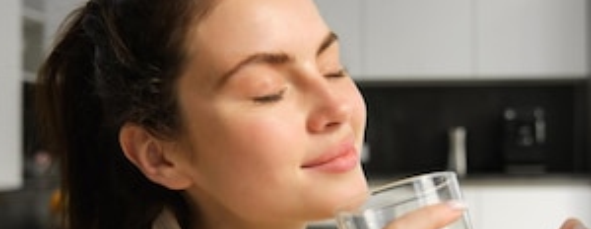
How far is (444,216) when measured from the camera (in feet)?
2.36

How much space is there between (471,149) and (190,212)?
5.09m

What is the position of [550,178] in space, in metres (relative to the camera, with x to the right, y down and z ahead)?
(1.35, 0.34, 5.25)

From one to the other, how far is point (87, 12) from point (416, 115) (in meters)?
5.05

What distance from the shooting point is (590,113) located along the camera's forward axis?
17.9 ft

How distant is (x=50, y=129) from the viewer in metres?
1.12

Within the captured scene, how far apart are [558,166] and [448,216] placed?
17.7 feet

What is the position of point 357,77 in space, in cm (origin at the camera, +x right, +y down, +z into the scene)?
(35, -21, 565)

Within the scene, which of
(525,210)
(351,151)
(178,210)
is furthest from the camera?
(525,210)

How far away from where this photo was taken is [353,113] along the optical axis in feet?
2.97

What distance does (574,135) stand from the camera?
589 cm

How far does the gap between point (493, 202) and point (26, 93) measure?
2.66m

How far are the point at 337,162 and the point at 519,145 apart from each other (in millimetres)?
4928

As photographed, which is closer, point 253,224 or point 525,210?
point 253,224

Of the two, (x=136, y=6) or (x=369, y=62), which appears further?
(x=369, y=62)

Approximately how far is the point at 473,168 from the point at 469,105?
379 mm

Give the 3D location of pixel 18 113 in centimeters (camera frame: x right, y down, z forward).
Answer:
(-145, 0, 534)

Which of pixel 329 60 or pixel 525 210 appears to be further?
pixel 525 210

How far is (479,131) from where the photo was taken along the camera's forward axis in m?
5.97

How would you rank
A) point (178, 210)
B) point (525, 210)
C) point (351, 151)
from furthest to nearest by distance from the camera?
point (525, 210) → point (178, 210) → point (351, 151)

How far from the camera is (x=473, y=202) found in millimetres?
5194

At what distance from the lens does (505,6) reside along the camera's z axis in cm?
547

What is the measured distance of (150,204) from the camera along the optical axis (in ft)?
3.57
